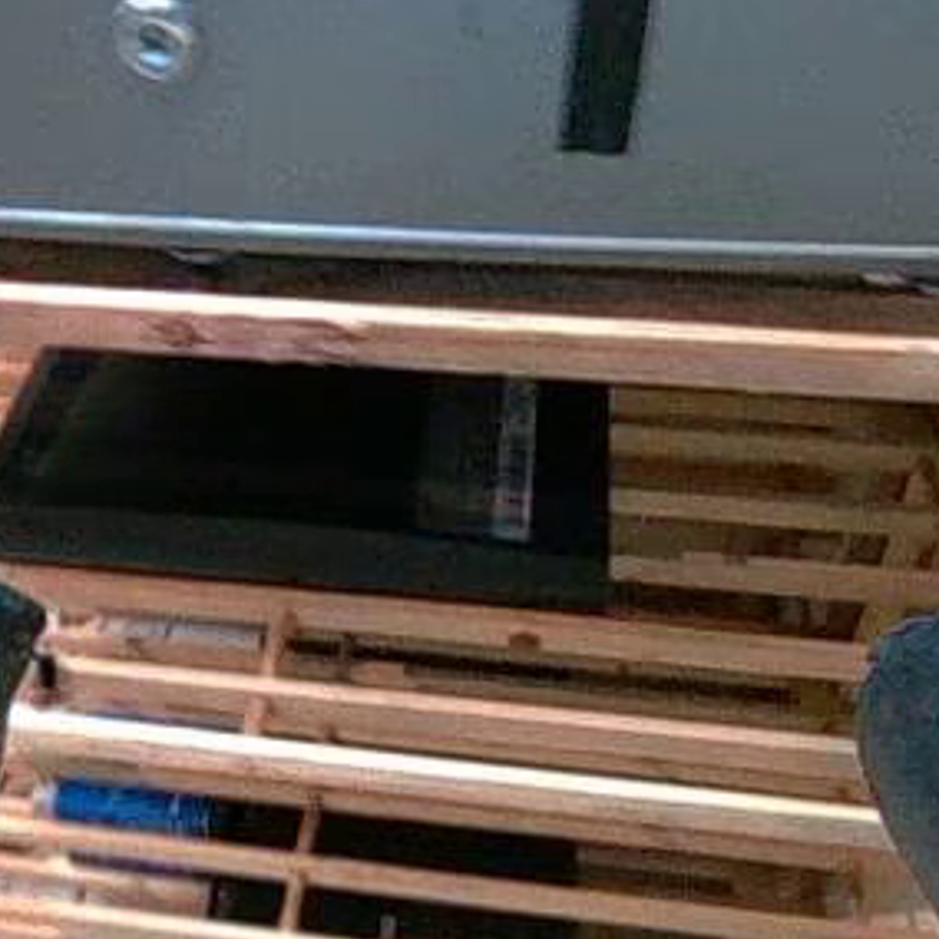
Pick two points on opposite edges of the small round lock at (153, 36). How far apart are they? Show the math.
Actual size ≈ 2.0 cm
Edges: (117, 36), (200, 36)
Size in the image = 200 - 117 = 83 px
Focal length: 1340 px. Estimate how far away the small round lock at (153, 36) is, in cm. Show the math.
Depth = focal length × actual size / size in the image = 1340 × 2.0 / 83 = 32.3 cm
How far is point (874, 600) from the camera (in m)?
0.516
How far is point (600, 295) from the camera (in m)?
0.339
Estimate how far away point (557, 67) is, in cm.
30.3
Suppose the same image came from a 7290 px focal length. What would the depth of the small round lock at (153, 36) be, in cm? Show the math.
Depth = focal length × actual size / size in the image = 7290 × 2.0 / 83 = 175.7 cm
